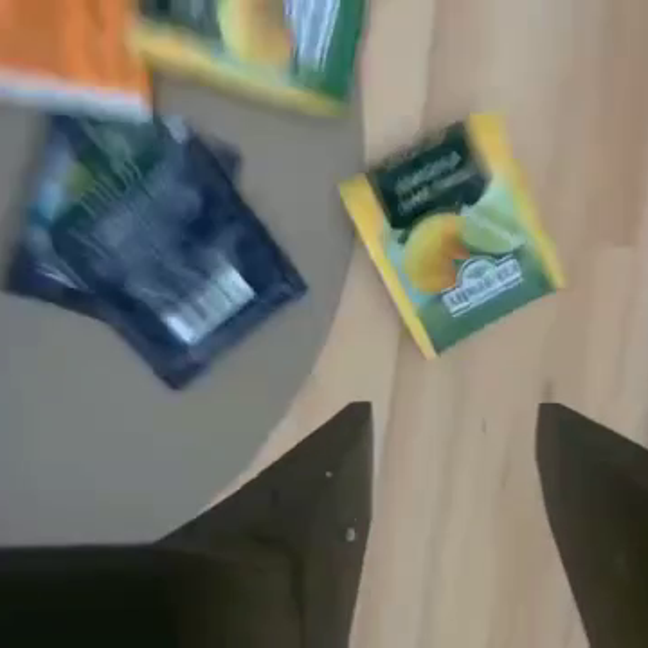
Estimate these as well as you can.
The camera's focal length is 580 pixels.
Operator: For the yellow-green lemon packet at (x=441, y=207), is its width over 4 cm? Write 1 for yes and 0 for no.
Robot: 1
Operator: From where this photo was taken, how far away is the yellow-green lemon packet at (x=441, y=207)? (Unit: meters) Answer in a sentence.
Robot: The yellow-green lemon packet at (x=441, y=207) sits 0.220 m from the camera.
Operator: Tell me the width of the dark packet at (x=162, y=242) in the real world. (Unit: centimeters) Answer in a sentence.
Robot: The dark packet at (x=162, y=242) measures 6.2 cm across.
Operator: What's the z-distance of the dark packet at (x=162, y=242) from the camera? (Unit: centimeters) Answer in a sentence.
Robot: In camera coordinates, the dark packet at (x=162, y=242) has a depth of 20.4 cm.
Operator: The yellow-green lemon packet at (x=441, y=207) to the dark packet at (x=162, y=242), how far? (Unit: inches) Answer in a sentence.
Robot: A straight line from the yellow-green lemon packet at (x=441, y=207) to the dark packet at (x=162, y=242) would be 4.0 in long.
